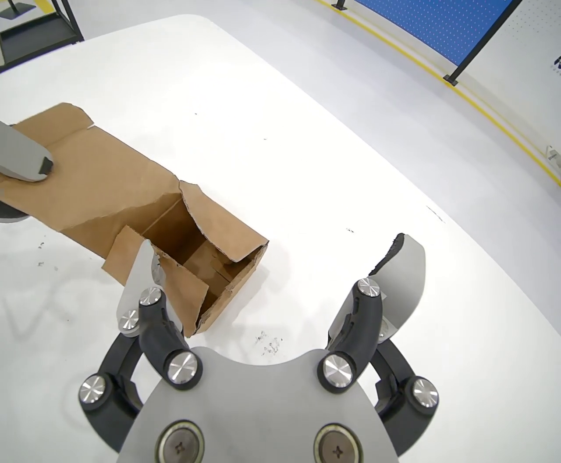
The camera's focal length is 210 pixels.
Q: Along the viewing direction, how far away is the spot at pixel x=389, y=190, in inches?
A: 11.8 in.
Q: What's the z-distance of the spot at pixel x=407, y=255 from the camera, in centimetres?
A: 7.8 cm.
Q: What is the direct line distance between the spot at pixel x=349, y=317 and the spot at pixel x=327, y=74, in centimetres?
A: 188.3 cm.
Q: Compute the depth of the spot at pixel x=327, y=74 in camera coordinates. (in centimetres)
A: 148.6 cm.
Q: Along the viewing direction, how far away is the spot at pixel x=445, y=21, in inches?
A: 59.3 in.
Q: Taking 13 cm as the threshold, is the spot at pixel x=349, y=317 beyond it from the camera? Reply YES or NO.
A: NO.
